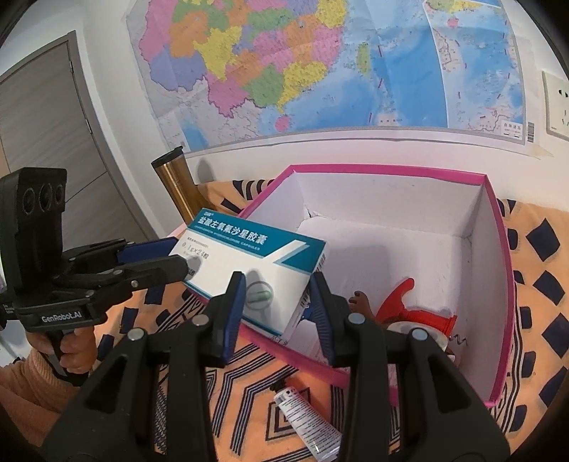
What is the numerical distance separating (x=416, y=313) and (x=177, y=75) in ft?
2.193

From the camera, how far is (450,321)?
0.469 ft

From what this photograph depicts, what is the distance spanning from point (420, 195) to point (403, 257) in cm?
8.6

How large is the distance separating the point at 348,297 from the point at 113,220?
1.436 metres

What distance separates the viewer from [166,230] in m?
1.345

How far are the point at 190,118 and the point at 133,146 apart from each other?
2.078 feet

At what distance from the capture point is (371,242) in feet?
0.977

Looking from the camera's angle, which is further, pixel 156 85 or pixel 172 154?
pixel 156 85

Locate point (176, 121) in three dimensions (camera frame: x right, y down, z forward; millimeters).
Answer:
(-296, -301, 551)

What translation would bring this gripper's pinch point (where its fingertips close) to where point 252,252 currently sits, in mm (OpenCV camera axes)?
(-17, -17, 16)

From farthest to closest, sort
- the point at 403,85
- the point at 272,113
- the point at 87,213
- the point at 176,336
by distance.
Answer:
the point at 87,213 > the point at 272,113 > the point at 403,85 > the point at 176,336

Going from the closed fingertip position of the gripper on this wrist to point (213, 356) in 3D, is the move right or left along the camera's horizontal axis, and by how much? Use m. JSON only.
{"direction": "left", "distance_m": 0.023}

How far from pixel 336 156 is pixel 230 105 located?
0.806 feet

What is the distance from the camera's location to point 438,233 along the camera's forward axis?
0.255m

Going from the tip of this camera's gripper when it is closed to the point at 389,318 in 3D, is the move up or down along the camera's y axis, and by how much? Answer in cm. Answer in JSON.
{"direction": "down", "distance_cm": 6.4}

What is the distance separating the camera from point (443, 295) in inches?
7.50

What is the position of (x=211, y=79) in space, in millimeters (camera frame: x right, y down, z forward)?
(-140, -311, 383)

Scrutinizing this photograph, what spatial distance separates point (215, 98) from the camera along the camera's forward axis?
416 mm

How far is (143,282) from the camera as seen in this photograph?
0.118 meters

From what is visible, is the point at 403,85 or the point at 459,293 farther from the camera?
the point at 403,85

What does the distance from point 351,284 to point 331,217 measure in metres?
0.140

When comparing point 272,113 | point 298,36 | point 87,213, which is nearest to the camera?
point 298,36

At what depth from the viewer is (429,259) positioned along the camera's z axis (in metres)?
0.234

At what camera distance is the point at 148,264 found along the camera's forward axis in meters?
0.125

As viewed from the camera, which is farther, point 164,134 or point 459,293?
point 164,134

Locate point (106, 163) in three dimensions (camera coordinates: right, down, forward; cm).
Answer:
(-106.1, -37.3, 102.6)

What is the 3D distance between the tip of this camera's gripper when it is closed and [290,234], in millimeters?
34
